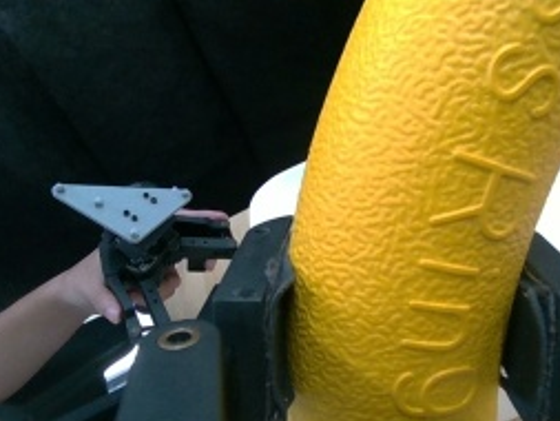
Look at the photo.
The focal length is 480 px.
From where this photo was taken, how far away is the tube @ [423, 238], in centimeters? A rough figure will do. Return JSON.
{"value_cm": 7}
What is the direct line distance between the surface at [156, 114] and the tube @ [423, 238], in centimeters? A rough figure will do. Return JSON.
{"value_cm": 132}
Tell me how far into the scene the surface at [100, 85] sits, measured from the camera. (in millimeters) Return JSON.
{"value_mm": 1253}
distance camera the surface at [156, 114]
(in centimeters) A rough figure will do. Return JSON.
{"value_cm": 132}
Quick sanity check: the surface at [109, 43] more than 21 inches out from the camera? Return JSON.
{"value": true}
